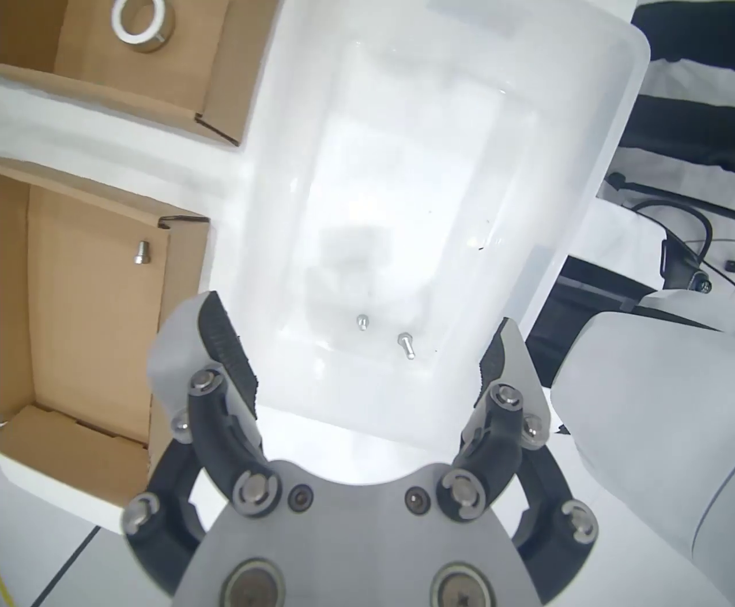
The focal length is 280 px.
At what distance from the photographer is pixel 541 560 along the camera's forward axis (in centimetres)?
5.8

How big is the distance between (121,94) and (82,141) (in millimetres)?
128

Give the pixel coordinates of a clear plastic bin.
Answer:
(575, 171)

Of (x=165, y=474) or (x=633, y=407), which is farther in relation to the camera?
(x=633, y=407)

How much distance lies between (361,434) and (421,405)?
79mm

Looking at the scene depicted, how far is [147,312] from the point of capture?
27.6cm

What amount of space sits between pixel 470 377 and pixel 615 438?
14.2cm

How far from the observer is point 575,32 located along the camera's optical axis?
215 millimetres

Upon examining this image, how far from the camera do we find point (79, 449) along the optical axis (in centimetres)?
28.9

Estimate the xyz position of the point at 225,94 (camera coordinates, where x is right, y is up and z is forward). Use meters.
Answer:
(-0.102, 0.150, 0.188)

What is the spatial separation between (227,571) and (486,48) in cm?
33.7

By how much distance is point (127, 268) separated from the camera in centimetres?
26.4

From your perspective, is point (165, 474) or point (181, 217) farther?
point (181, 217)

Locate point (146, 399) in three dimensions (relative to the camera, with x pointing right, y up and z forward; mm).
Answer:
(-262, -114, 305)

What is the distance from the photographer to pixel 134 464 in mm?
298

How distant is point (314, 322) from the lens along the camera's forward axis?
0.925 ft

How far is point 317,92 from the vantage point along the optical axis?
0.744 feet

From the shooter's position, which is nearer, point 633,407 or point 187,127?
point 187,127
